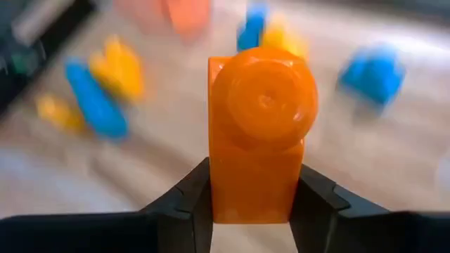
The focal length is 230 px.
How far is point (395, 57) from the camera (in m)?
0.305
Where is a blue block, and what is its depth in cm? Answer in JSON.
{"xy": [373, 76], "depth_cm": 25.4}
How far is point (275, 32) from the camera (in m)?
0.305
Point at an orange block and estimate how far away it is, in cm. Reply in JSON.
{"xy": [261, 85], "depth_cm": 6.6}
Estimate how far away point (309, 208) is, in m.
0.073
